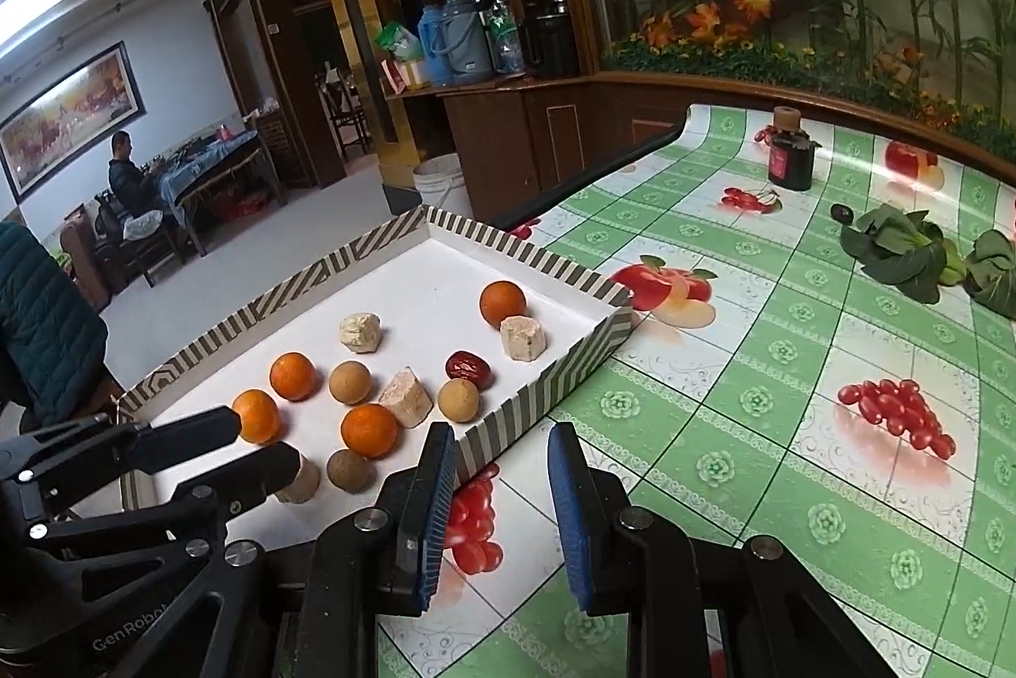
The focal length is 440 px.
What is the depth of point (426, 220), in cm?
39.6
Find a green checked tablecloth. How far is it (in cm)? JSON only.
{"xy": [772, 391], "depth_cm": 21.7}
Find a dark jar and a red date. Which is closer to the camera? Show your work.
Dark jar: at (790, 158), depth ≈ 37.8 cm
Red date: at (468, 369), depth ≈ 25.3 cm
Comparison: 25.3 < 37.8
Closer: red date
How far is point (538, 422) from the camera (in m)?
0.241
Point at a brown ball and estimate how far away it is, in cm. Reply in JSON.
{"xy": [350, 472], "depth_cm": 20.9}
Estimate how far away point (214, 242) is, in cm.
316.2
